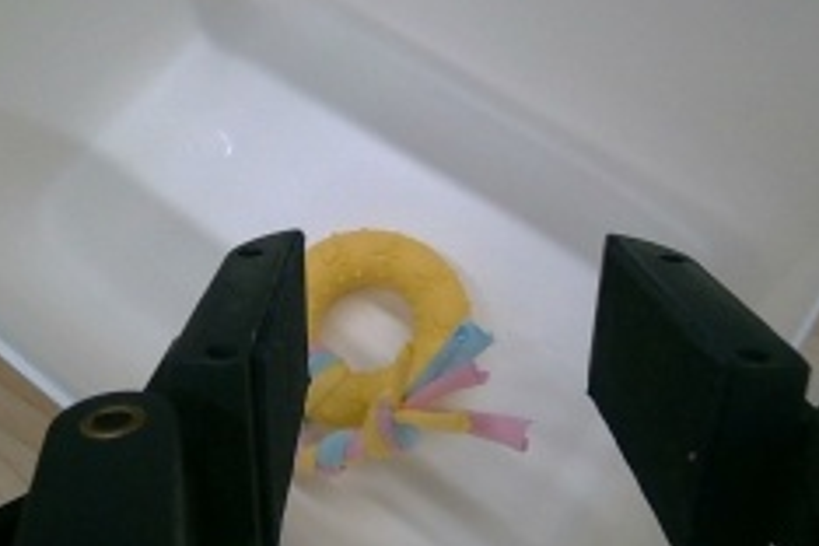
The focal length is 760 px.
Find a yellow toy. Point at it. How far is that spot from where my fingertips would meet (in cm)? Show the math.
Where the fingertips would meet: pixel (450, 327), depth ≈ 11.2 cm
Yellow toy: pixel (369, 407), depth ≈ 24.7 cm
Ahead = object depth − fingertip depth = 24.7 − 11.2 = 13.5 cm
Right of the fingertips ≈ -1.5 cm
Down from the fingertips ≈ 3.6 cm
Total distance = √(ahead² + right² + down²) = √(13.5² + (-1.5)² + 3.6²) = 14.1 cm
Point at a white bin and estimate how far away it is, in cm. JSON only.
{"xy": [509, 50], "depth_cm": 27.7}
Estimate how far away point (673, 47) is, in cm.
22.8
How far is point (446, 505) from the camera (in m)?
0.25
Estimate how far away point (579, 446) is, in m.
0.25
